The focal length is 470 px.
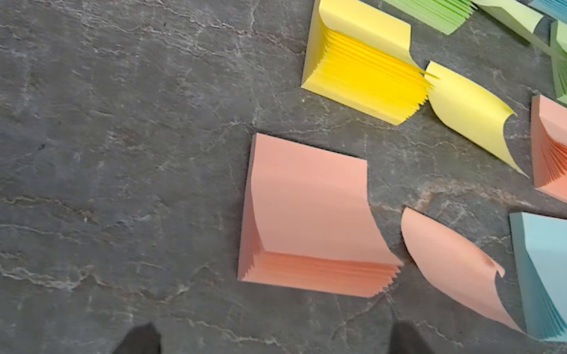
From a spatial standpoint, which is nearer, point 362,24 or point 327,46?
point 327,46

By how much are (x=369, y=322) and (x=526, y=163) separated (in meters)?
0.186

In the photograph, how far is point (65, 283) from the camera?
0.733 feet

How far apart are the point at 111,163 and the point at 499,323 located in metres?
0.258

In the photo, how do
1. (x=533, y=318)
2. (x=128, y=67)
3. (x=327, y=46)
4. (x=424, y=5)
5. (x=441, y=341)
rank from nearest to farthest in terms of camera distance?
(x=128, y=67)
(x=327, y=46)
(x=441, y=341)
(x=533, y=318)
(x=424, y=5)

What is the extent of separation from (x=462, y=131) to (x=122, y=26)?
24.8cm

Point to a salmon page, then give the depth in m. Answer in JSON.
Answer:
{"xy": [451, 265], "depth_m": 0.320}

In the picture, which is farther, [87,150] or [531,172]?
[531,172]

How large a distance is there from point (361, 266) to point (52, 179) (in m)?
0.158

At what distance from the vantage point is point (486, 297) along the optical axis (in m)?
0.327

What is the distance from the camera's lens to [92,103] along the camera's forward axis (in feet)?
0.802

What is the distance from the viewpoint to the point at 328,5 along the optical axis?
315 mm

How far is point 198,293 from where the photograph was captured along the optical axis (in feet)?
0.819

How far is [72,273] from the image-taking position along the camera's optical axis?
226 millimetres

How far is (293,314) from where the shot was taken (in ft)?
0.884

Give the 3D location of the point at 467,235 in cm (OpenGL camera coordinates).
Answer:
(12.3, -3.4, -33.4)

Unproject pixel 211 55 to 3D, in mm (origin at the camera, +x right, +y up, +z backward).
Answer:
(-45, 71, -281)

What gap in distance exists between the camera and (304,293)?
275 millimetres
